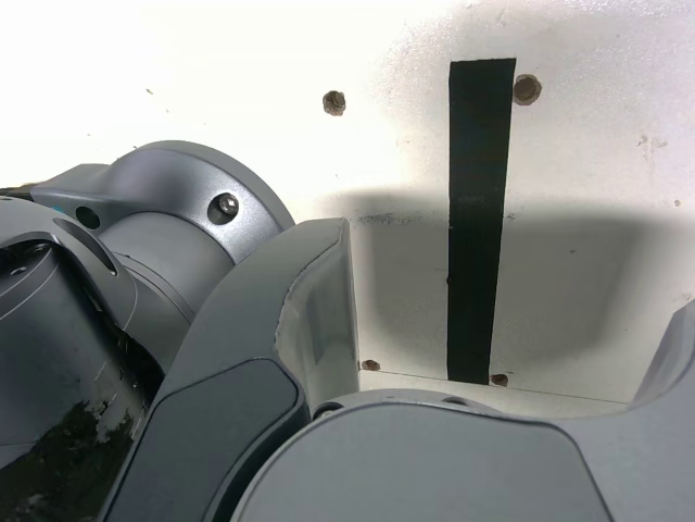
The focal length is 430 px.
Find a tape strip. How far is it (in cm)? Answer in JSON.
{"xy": [479, 216], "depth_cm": 16.4}
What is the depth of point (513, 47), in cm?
13.0
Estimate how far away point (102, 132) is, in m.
0.189
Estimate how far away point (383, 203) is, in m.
0.172
